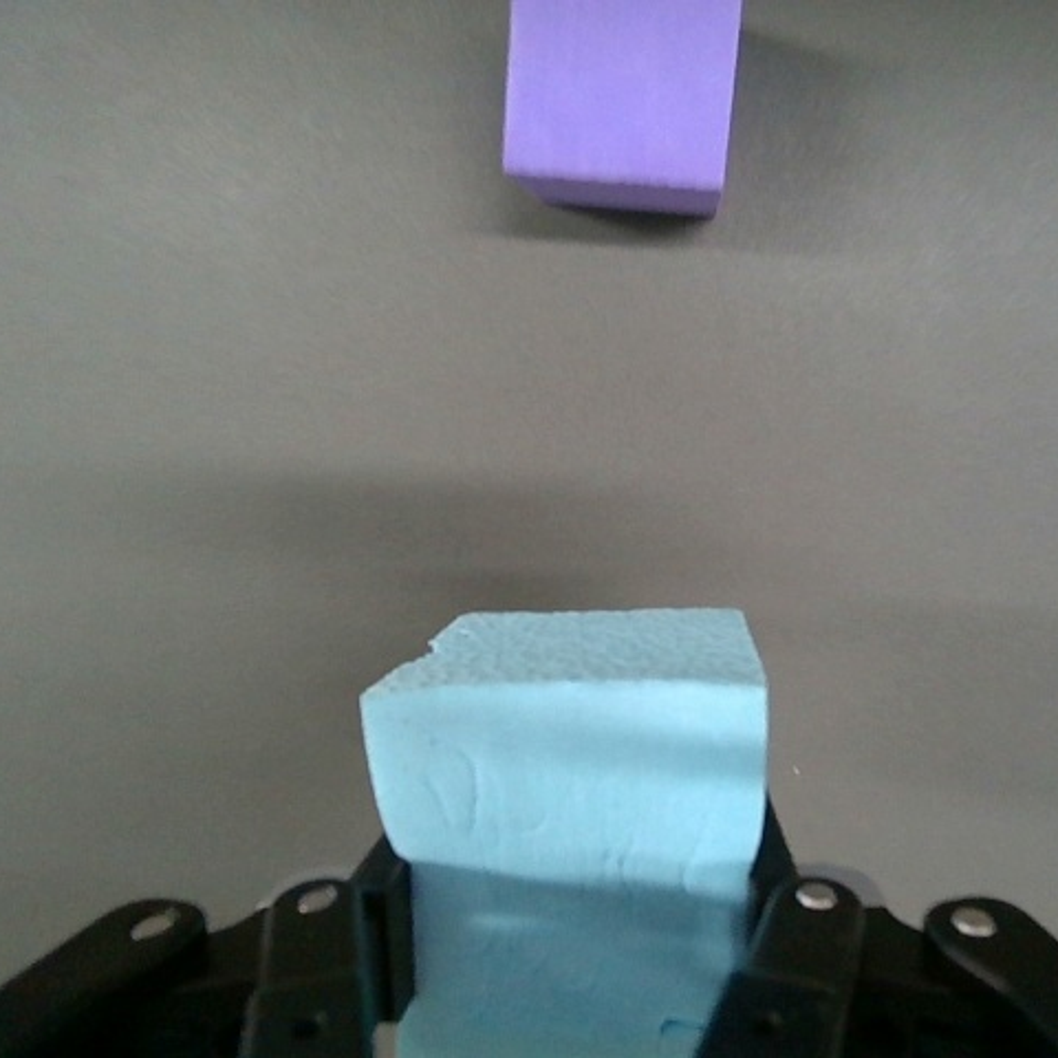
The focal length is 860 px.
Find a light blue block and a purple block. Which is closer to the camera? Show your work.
Light blue block: pixel (567, 761), depth ~ 13.2 cm
Purple block: pixel (616, 82), depth ~ 22.6 cm
Compare the depths: 13.2 < 22.6
Closer: light blue block
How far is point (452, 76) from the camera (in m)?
0.281
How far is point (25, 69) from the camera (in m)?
0.289
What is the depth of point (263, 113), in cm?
28.8
